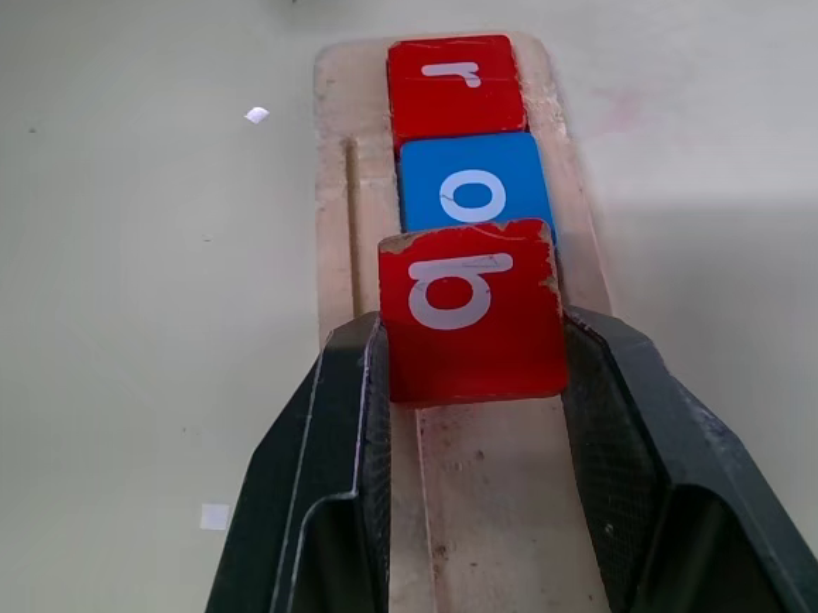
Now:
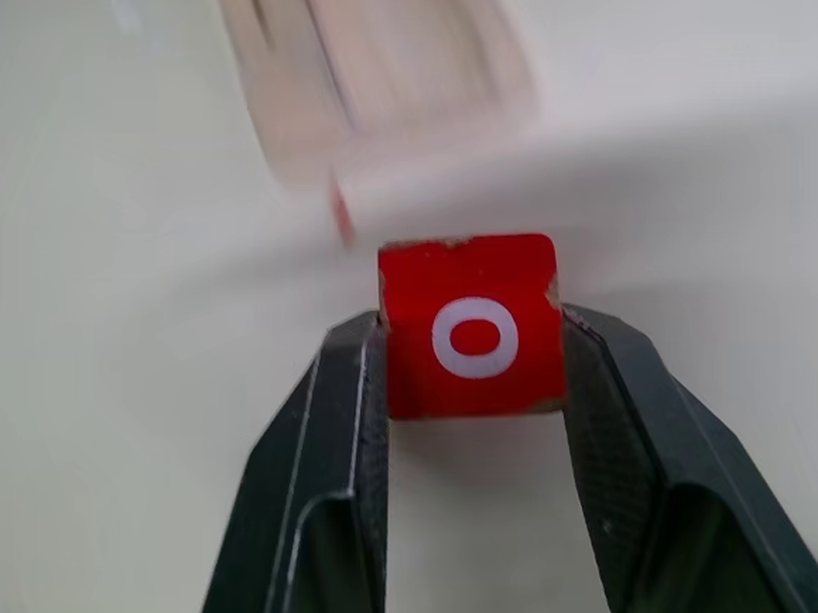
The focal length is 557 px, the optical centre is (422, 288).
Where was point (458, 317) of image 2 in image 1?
moved
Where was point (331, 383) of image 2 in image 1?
on the gripper
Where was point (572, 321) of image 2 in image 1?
on the gripper
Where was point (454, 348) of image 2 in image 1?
moved
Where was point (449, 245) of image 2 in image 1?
moved
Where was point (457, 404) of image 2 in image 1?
moved
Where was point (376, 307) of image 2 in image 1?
moved
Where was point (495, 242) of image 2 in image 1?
moved
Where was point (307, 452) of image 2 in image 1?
on the gripper
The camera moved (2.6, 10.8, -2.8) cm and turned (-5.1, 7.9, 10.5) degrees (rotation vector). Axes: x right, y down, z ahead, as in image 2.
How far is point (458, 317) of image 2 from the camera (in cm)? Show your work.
In image 1: it moved, so can't triangulate
Depth by eye ~ 9.4 cm
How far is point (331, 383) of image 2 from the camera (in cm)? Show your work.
In image 1: it moves with the camera, so can't triangulate
Depth by eye ~ 7.2 cm
